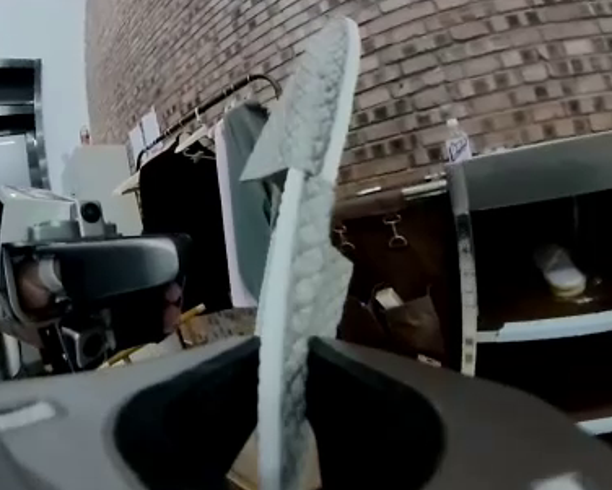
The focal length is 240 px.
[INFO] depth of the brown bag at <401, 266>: 459 mm
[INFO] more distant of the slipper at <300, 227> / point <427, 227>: Point <427, 227>
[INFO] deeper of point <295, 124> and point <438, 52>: Point <438, 52>
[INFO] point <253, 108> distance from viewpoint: 679 mm
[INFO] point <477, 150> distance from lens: 661 mm
